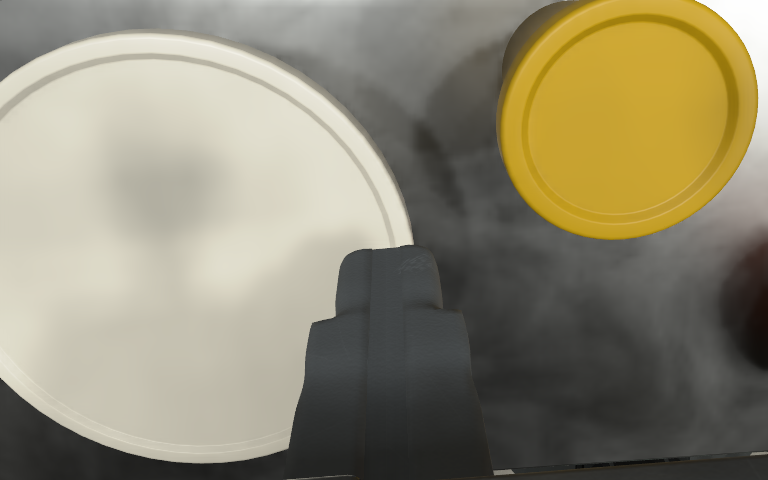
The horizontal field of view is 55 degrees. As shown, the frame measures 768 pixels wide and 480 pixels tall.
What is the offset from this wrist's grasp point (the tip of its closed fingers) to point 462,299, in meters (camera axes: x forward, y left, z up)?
(0.118, -0.029, -0.012)

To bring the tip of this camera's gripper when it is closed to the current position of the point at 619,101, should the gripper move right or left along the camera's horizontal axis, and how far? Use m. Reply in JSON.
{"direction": "right", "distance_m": 0.056}

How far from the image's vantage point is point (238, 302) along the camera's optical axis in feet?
0.746

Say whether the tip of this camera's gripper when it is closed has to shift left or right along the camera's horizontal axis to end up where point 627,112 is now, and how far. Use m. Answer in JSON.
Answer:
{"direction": "right", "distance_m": 0.058}

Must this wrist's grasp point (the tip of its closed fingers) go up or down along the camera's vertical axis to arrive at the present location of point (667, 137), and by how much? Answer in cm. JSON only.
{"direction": "up", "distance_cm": 3.6}

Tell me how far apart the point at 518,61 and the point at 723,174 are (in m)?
0.059

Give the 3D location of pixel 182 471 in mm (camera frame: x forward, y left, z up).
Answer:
(318, 87, -100)

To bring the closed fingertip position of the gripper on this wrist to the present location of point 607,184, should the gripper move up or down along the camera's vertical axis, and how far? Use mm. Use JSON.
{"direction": "up", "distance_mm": 25}

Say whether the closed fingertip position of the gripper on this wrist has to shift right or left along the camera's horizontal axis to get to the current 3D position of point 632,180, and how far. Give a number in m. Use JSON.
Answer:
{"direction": "right", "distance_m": 0.062}

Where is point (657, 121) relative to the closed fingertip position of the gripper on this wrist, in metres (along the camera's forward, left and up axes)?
(0.017, -0.066, 0.039)

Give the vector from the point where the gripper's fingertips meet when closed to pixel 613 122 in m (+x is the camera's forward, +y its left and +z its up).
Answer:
(0.017, -0.055, 0.039)

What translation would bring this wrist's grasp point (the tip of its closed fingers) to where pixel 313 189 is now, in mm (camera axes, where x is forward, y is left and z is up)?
(48, 22, 25)

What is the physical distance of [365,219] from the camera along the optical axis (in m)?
0.216

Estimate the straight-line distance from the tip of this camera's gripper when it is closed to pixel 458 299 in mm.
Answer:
122

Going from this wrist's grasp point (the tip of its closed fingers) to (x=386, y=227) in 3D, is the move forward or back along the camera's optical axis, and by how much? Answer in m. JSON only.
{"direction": "forward", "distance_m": 0.053}

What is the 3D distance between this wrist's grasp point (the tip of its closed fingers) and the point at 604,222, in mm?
63

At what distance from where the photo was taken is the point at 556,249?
0.894 ft

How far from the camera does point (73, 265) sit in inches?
8.76

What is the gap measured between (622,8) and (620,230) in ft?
0.183

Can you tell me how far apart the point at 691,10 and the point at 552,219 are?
0.191ft
